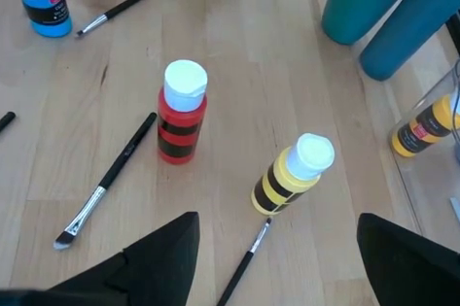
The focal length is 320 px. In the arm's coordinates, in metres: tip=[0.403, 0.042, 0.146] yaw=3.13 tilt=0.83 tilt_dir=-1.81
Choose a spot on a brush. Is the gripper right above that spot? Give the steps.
Brush: at (235, 283)
Spot straight below the gripper: (215, 280)
Offset right in the picture ≈ 0.015 m
Offset up in the picture ≈ -0.002 m
Picture right, in the arm's axes = (cos(yaw), sin(yaw)) = (cos(3.13), sin(3.13)) = (-1.000, 0.012)
Picture up, in the arm's axes = (-sin(yaw), cos(yaw)) = (-0.012, -1.000)
Move = offset right × picture right + offset up × picture up = 0.015 × (-1.000, 0.012) + (-0.002) × (-0.012, -1.000) = (-0.015, 0.002) m
New position = tip + move = (0.403, 0.042) + (-0.015, 0.002) = (0.388, 0.044) m
Length of the move = √((-0.015)² + 0.002²) = 0.015 m
Lined up (within 0.02 m)? 0.015 < 0.02, so yes
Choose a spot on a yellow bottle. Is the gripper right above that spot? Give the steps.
Yellow bottle: at (288, 175)
Spot straight below the gripper: (215, 280)
Offset right in the picture ≈ 0.035 m
Offset up in the picture ≈ 0.062 m
Picture right, in the arm's axes = (cos(yaw), sin(yaw)) = (cos(3.13), sin(3.13)) = (-1.000, 0.012)
Picture up, in the arm's axes = (-sin(yaw), cos(yaw)) = (-0.012, -1.000)
Move = offset right × picture right + offset up × picture up = 0.035 × (-1.000, 0.012) + 0.062 × (-0.012, -1.000) = (-0.036, -0.062) m
New position = tip + move = (0.403, 0.042) + (-0.036, -0.062) = (0.367, -0.020) m
Length of the move = √((-0.036)² + (-0.062)²) = 0.072 m
Lined up (within 0.02 m)? 0.072 ≥ 0.02, so no
